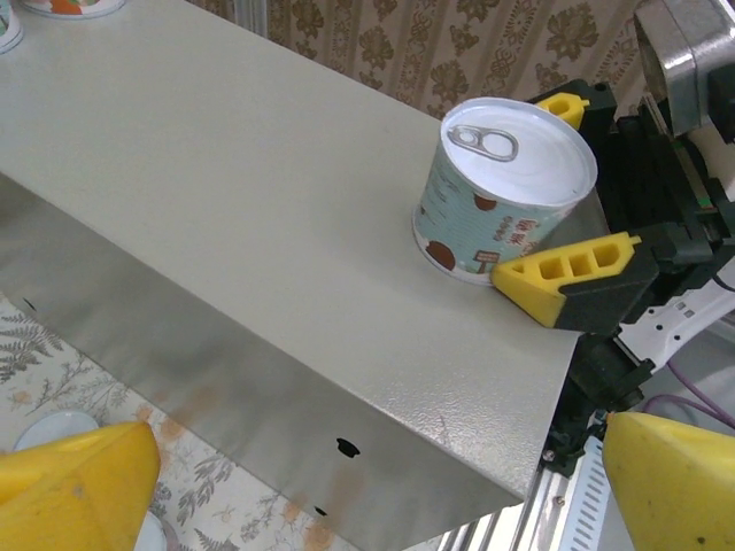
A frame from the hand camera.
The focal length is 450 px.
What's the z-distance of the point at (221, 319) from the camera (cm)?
21 centimeters.
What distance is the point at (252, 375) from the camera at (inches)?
10 inches.
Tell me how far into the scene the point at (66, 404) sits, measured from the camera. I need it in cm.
49 centimeters.
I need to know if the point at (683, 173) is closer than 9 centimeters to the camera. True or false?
False.
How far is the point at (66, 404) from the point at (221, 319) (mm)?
410 millimeters.
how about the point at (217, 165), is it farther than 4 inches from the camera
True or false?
True.
